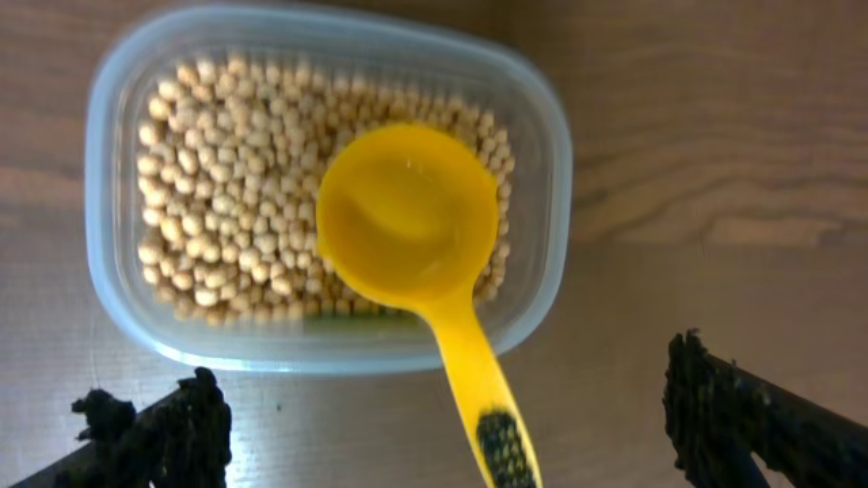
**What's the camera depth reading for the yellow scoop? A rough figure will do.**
17 cm or so.

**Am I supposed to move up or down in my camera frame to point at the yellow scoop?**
Nudge it up.

